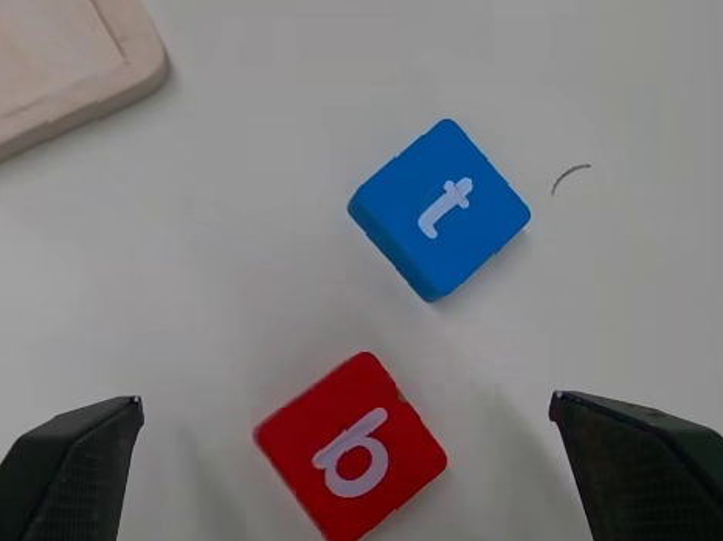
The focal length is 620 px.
What width must the gripper clear to close on the separate blue tile located at [439, 210]? Reply in plain English. -> To grasp the separate blue tile located at [439, 210], the gripper must open about 33 millimetres.
Can you tell how far the separate blue tile located at [439, 210] is from the camera? Reply in plain English. -> The range from the camera to the separate blue tile located at [439, 210] is 140 millimetres.
